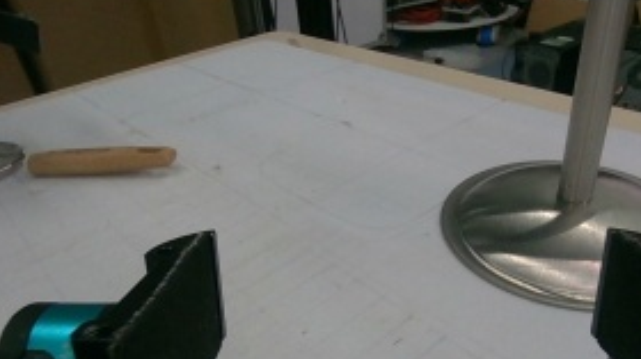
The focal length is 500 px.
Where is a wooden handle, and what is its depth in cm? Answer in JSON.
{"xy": [106, 161], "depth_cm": 37.3}
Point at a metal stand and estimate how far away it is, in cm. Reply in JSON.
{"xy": [529, 213], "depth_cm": 29.0}
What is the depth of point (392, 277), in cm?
26.5
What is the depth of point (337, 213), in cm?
31.9
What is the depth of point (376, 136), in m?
0.411
